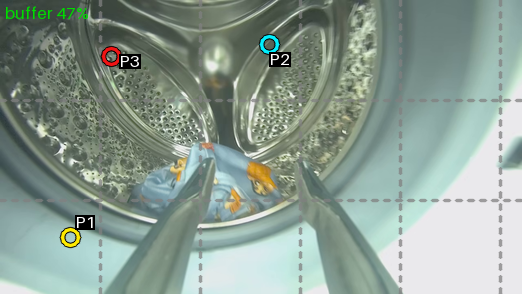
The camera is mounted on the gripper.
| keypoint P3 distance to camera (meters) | 0.381 |
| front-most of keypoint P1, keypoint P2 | keypoint P1 |
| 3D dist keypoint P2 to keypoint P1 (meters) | 0.391 |
